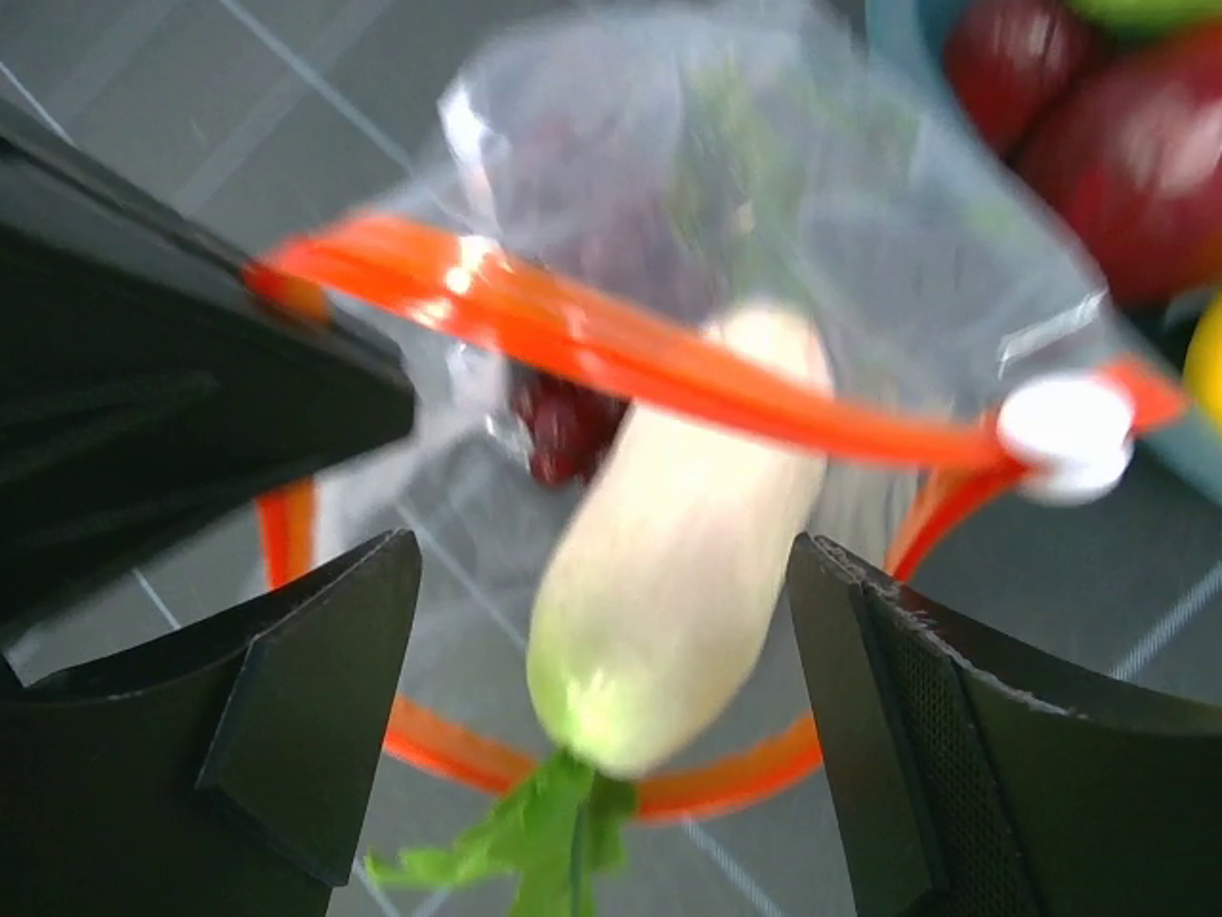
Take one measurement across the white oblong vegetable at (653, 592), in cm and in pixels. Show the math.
Actual span: about 5.3 cm
Edges: (553, 556), (766, 634)
Span in the image = sqrt((766 - 553)^2 + (634 - 556)^2) = 227 px
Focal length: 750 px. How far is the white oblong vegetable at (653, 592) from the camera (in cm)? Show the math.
Depth = focal length * actual span / span in the image = 750 * 5.3 / 227 = 17.5 cm
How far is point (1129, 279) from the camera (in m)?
0.224
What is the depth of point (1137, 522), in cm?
24.8
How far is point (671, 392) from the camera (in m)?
0.096
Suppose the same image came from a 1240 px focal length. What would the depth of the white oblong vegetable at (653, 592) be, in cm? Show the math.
Depth = focal length * actual span / span in the image = 1240 * 5.3 / 227 = 29.0 cm
